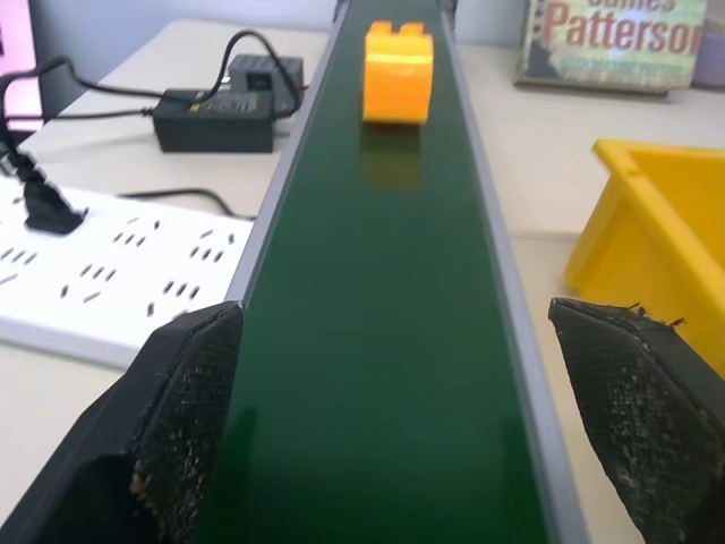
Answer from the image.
Input: Find any block. Give the pixel, then the depth in cm. Not visible? Then just say "can't see it".
Output: (399, 73), 22.4 centimeters
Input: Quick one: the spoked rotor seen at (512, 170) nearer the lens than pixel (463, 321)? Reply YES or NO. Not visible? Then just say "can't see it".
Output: can't see it
Input: Estimate the distance that separates pixel (399, 390) and pixel (552, 281). In cm, please.
Output: about 16.6 centimeters
